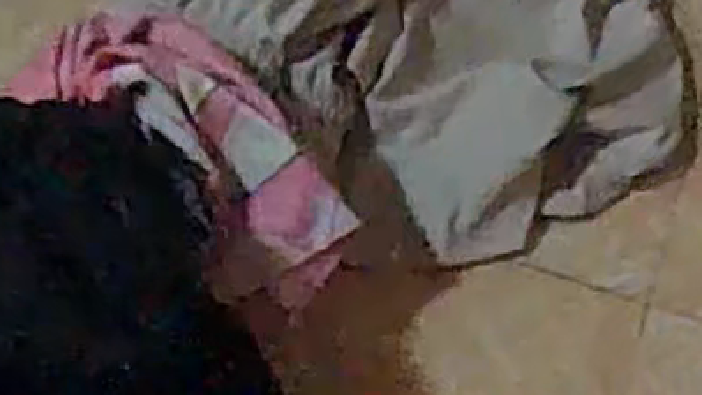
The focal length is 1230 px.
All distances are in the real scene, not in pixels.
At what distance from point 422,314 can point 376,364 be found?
39 mm

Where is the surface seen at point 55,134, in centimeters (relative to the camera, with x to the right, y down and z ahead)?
(-14.3, -3.1, 61.2)

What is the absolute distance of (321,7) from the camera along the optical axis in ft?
2.348

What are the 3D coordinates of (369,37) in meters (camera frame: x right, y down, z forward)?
(0.011, -0.095, 0.728)

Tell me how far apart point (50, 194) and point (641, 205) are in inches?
13.12

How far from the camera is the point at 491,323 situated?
683 millimetres

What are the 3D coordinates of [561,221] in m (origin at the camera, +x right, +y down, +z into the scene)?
(0.122, 0.014, 0.709)

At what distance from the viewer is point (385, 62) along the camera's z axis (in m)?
0.731

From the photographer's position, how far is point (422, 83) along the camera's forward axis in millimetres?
734

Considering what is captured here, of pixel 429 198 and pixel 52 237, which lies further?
pixel 429 198

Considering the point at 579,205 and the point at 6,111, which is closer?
the point at 6,111

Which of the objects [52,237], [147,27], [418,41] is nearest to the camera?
[52,237]

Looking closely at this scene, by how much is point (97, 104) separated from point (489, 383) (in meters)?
0.252

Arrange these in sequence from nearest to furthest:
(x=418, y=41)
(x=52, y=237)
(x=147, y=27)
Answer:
(x=52, y=237) → (x=147, y=27) → (x=418, y=41)

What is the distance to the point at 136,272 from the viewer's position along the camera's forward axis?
614 millimetres

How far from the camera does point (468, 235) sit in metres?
0.696

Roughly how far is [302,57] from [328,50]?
18 millimetres

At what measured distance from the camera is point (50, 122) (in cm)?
61.3

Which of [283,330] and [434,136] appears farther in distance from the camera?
[434,136]

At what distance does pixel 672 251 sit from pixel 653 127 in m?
0.077

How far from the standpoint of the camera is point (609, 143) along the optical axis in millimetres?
724

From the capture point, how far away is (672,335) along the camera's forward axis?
67.6 centimetres

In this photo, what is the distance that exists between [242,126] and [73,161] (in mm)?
86
